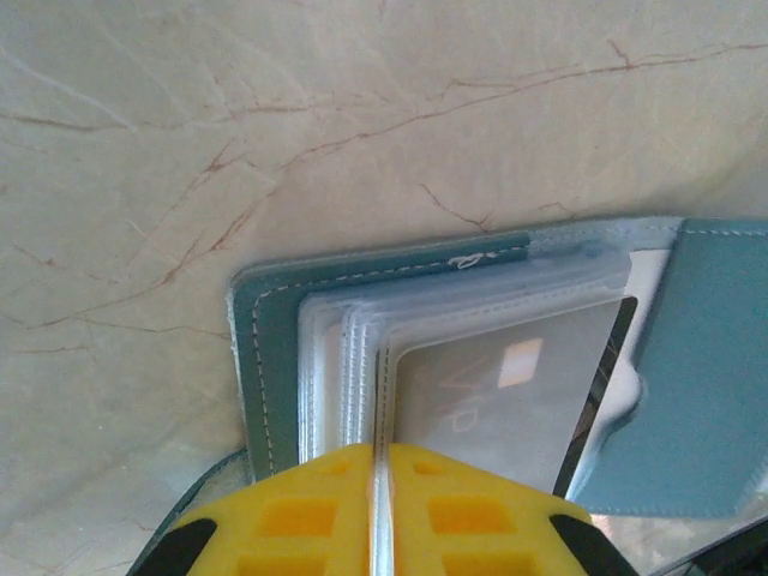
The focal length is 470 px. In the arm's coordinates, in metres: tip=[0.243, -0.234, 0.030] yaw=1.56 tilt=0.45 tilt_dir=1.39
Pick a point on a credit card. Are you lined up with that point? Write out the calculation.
Credit card: at (504, 389)
Going straight down, the gripper lands at: (352, 419)
Error right in the picture ~ 0.027 m
Error up in the picture ~ 0.011 m
Picture right, in the arm's axes = (cos(yaw), sin(yaw)) = (cos(1.56), sin(1.56)) = (0.011, 1.000)
Picture up, in the arm's axes = (-sin(yaw), cos(yaw)) = (-1.000, 0.011)
Move = error right * picture right + error up * picture up = 0.027 * (0.011, 1.000) + 0.011 * (-1.000, 0.011) = (-0.011, 0.027) m
Goal = tip + move = (0.243, -0.234) + (-0.011, 0.027) = (0.232, -0.207) m
Distance to move = sqrt((-0.011)**2 + 0.027**2) = 0.029 m
Lined up (within 0.02 m)? 0.029 >= 0.02, so no
